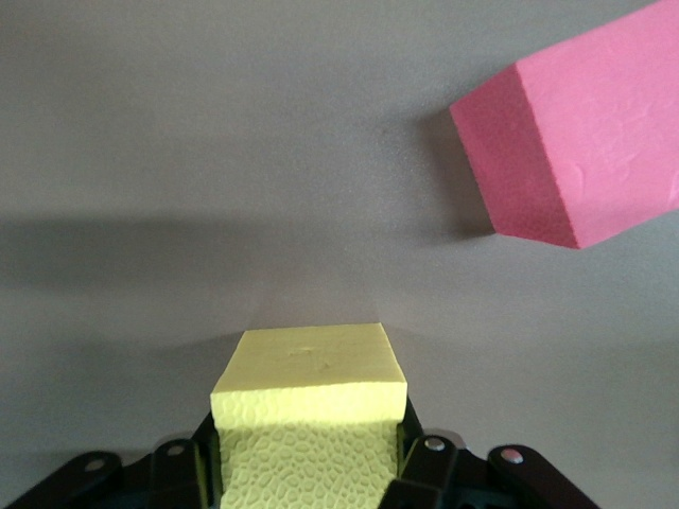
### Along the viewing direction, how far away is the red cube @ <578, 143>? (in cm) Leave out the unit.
12.4

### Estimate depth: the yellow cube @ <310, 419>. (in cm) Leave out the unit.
12.5

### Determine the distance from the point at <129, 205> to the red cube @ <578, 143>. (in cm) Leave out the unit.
17.3

